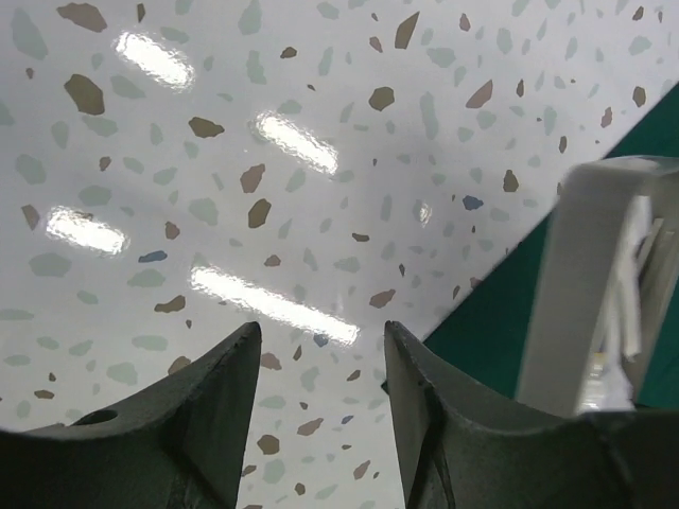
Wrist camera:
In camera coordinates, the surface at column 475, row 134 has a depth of 12.1 inches.
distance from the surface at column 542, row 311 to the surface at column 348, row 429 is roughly 8.7 inches
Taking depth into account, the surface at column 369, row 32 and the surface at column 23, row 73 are 7.6 inches apart.
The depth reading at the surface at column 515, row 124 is 12.5 inches.
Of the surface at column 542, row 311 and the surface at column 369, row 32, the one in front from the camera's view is the surface at column 542, row 311.
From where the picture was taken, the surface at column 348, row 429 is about 13.6 inches away.
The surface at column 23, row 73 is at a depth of 8.1 inches.
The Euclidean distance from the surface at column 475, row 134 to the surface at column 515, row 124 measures 1.4 inches.
